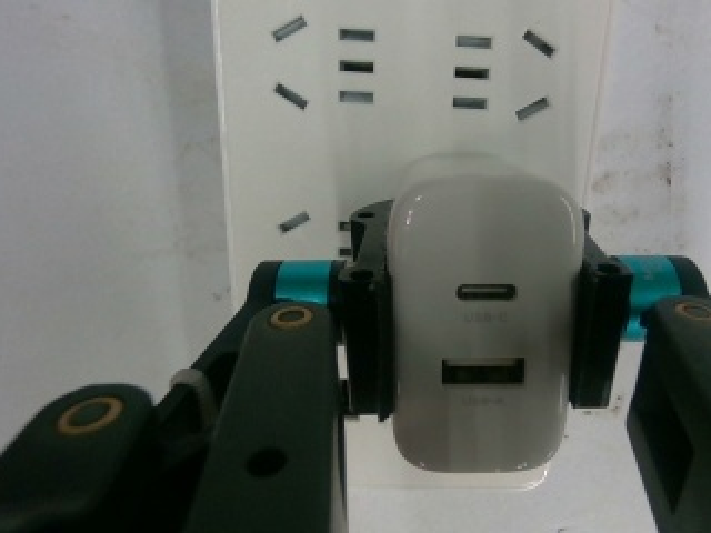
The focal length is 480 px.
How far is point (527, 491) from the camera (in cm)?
17.5
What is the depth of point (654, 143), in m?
0.140
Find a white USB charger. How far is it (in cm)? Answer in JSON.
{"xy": [483, 334], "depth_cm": 8.9}
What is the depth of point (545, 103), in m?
0.108
